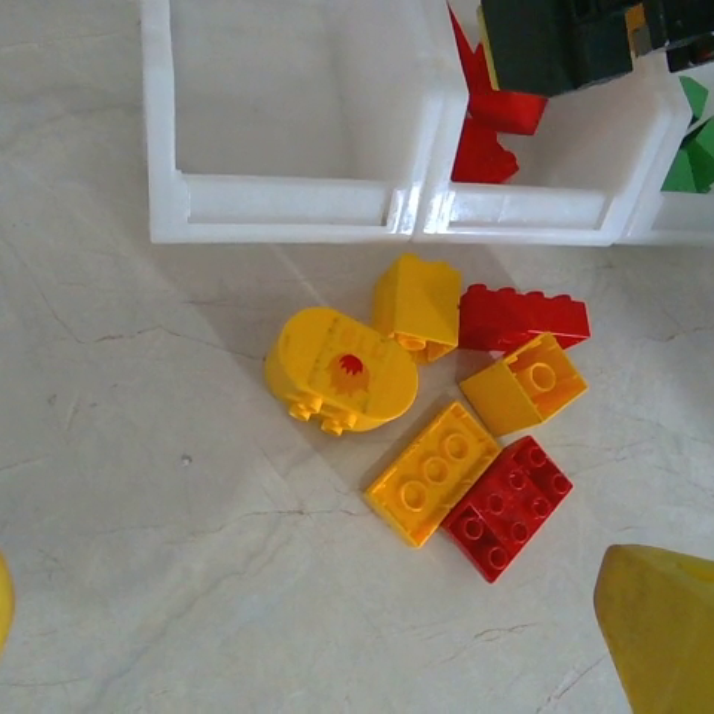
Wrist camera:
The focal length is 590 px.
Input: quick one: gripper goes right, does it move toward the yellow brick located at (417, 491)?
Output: yes
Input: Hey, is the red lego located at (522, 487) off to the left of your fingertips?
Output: no
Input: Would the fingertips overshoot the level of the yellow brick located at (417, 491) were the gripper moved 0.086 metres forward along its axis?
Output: no
